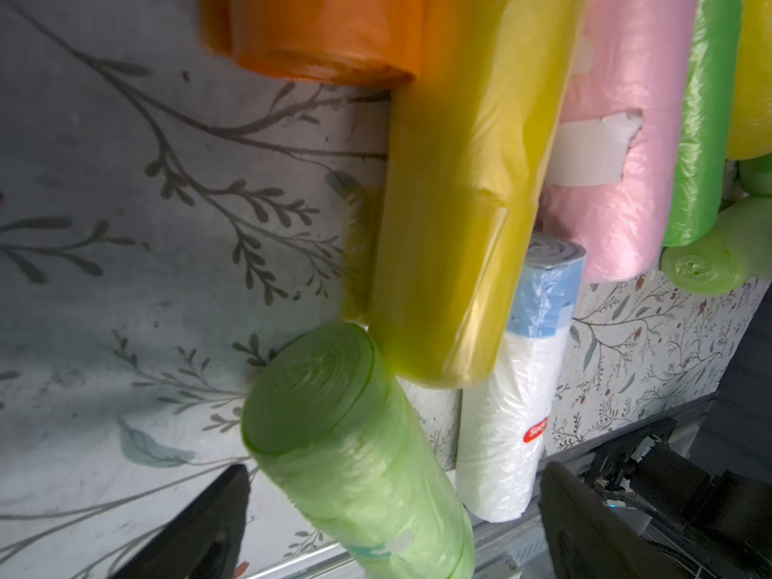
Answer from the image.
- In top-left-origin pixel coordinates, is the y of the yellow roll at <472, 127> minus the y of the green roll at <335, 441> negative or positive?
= negative
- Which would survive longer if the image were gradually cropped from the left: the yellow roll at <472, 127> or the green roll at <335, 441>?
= the yellow roll
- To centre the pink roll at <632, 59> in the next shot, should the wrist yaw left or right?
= right
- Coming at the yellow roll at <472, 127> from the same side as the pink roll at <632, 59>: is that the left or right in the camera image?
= right
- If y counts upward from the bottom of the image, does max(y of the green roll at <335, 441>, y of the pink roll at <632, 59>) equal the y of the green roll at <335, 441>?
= no
